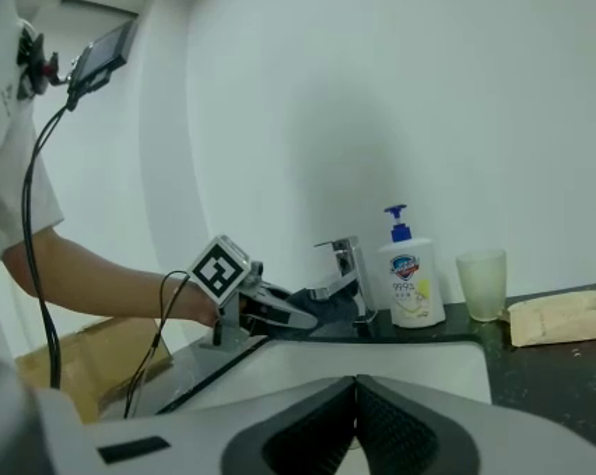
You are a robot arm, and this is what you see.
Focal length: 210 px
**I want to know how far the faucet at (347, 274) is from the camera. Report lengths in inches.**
14 inches

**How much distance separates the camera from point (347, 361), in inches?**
12 inches

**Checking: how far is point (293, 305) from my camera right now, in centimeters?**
32 centimeters

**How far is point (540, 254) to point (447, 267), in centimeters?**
19 centimeters

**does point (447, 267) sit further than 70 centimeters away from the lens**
no

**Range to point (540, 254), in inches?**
9 inches

